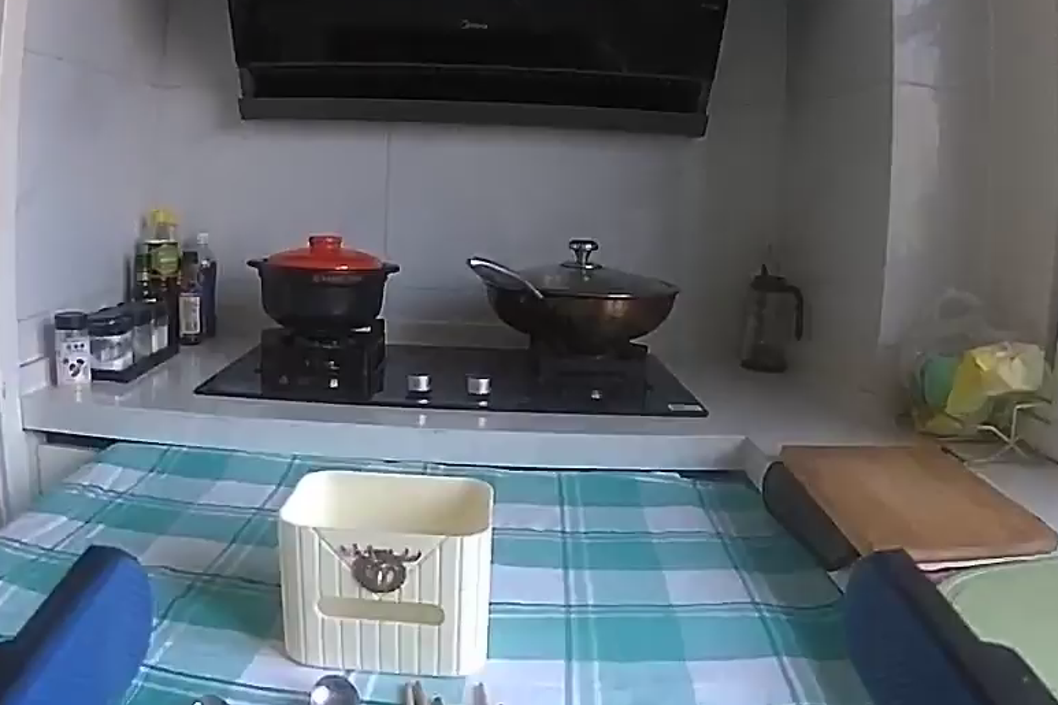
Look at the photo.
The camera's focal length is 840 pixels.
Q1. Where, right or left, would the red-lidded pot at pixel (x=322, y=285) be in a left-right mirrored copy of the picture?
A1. Right

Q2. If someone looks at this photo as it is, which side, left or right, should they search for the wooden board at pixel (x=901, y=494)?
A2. Right

